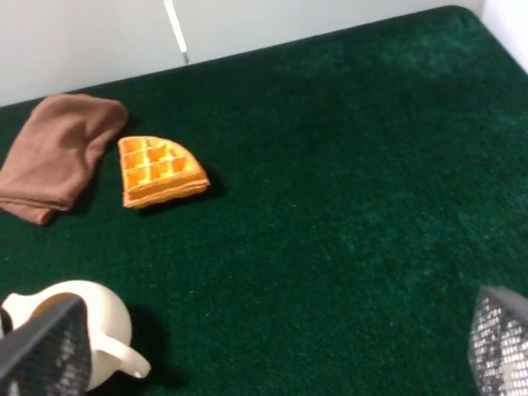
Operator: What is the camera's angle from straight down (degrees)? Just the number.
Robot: 39
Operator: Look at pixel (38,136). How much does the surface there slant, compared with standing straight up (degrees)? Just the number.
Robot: 78
